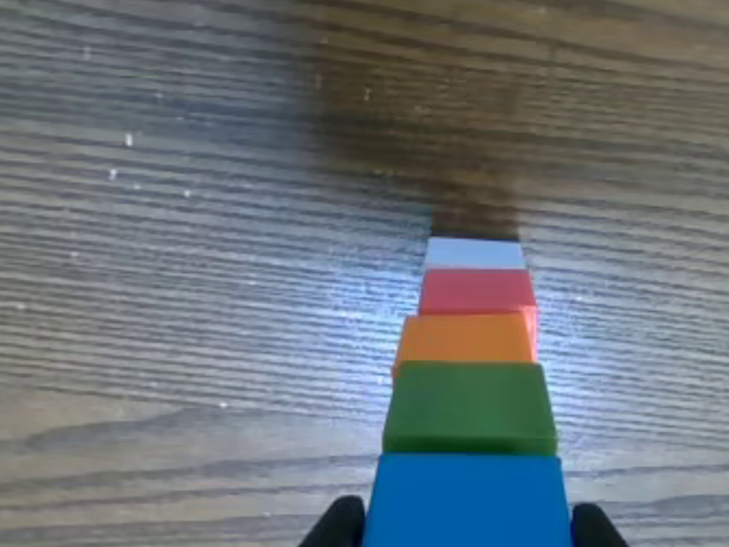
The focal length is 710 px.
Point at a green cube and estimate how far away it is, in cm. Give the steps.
Location: (469, 406)
Opposite edges: (392, 406), (550, 409)
Size in pixels = √((550 − 392)² + (409 − 406)²) = 158 px
Actual size ≈ 2.4 cm
Distance = focal length × actual size / size in pixels = 710 × 2.4 / 158 = 10.8 cm
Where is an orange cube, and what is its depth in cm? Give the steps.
Location: (482, 337)
Opposite edges: (399, 346), (527, 334)
Size in pixels = √((527 − 399)² + (346 − 334)²) = 129 px
Actual size ≈ 2.4 cm
Distance = focal length × actual size / size in pixels = 710 × 2.4 / 129 = 13.2 cm
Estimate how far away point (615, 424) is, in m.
0.22
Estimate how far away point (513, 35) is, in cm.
18.1
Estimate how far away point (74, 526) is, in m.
0.24
